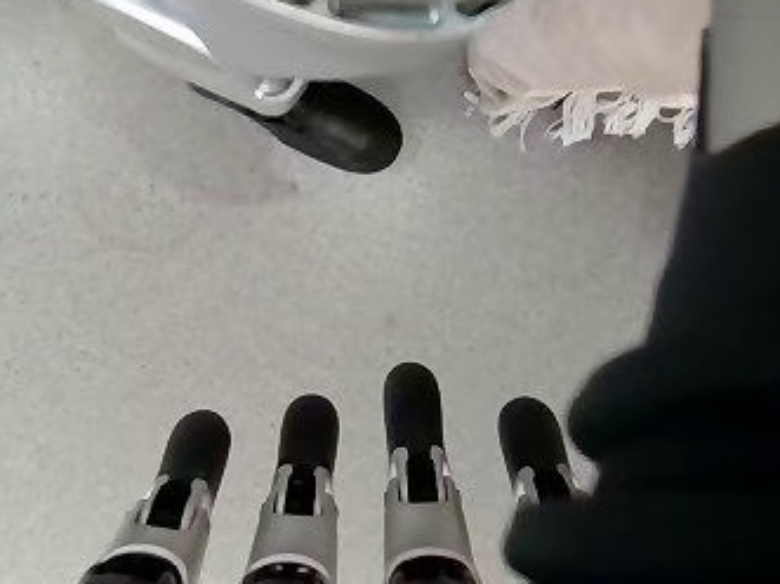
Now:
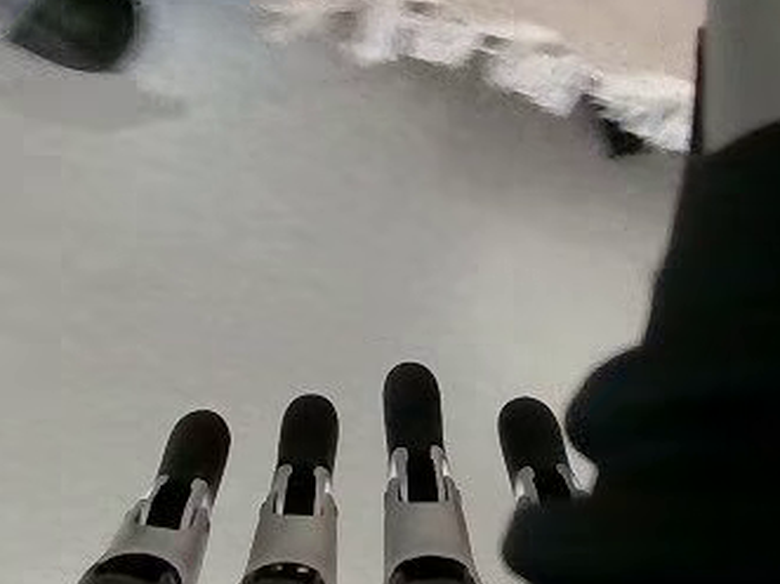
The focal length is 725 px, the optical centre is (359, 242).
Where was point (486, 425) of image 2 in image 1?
hidden
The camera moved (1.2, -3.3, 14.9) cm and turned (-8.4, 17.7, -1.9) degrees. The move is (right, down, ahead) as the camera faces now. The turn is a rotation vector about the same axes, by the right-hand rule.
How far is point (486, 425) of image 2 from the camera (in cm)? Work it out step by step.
Match in image 1: hidden, so can't triangulate
Depth ≈ 70.8 cm
